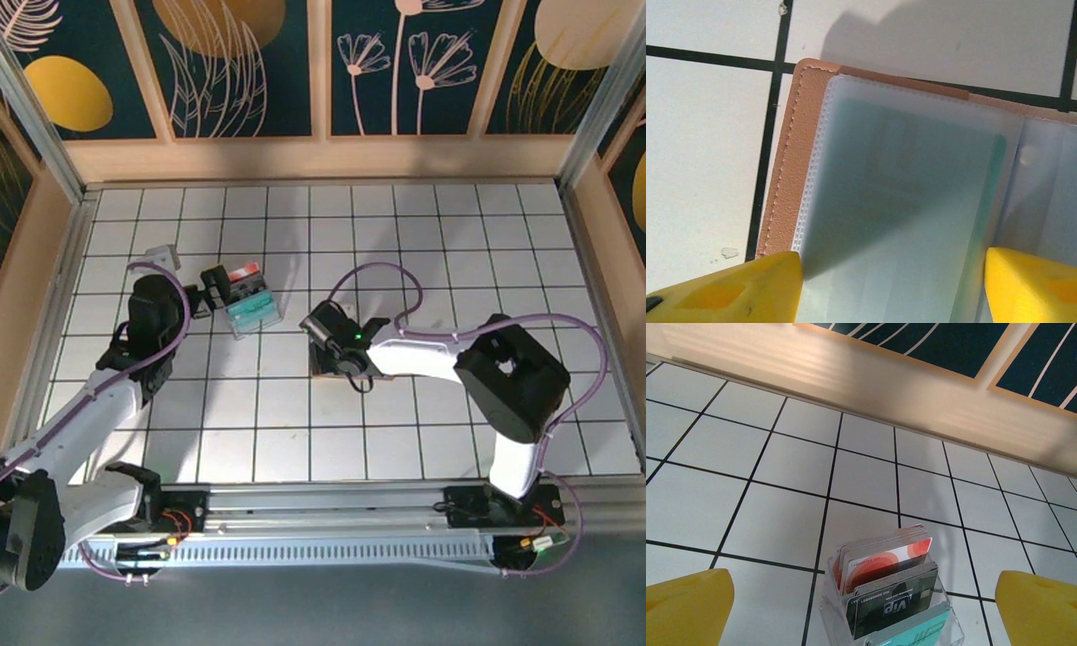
The left-right offset of the credit card at pixel 901,213 with respect to the end effector is 0.3 centimetres right.
The sideways correction needed to align the end effector with the card holder at pixel 796,169 is 3.3 centimetres left.
In camera coordinates, the credit card at pixel 901,213 has a depth of 9.3 centimetres.
Measured in the wrist cam image, the card holder at pixel 796,169's vertical distance from the end effector's aim line is 2.3 centimetres up.
The gripper's remaining advance to be level with the card holder at pixel 796,169 is 2.1 centimetres.
